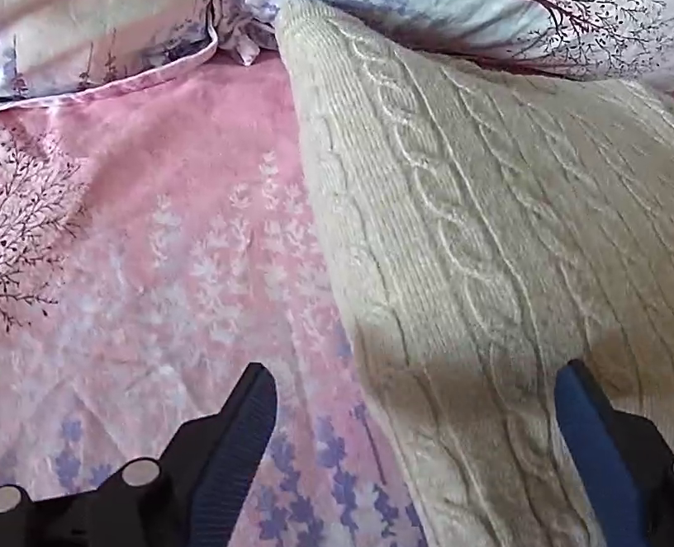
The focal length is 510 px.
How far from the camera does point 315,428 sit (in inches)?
5.95

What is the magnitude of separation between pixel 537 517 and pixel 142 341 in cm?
12.9

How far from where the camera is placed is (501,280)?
0.131 metres

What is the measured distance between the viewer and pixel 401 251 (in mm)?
135

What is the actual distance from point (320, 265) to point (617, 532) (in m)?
0.138

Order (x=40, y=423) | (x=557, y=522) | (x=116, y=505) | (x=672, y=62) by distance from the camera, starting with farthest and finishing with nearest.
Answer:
(x=672, y=62) → (x=40, y=423) → (x=557, y=522) → (x=116, y=505)

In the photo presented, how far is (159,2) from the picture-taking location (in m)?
0.203

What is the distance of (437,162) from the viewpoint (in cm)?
14.8

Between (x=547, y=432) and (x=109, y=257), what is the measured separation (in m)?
0.155

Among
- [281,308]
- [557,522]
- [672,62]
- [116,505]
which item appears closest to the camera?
[116,505]

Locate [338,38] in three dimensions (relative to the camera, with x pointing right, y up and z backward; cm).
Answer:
(-0.2, 9.1, -18.3)

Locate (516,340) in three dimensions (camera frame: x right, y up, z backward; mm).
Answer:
(46, -18, -124)

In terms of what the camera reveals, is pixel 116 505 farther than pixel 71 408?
No

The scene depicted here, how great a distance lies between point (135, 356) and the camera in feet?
0.509

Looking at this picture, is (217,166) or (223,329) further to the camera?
(217,166)

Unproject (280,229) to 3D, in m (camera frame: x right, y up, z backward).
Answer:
(-0.022, 0.017, -0.194)

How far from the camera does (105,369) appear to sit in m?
0.150

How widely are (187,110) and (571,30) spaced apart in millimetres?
222

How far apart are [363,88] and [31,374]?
0.148m

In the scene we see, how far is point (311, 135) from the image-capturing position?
0.538ft

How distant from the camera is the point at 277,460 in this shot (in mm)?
143

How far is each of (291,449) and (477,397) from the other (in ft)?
0.198

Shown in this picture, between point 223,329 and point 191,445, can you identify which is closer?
point 191,445
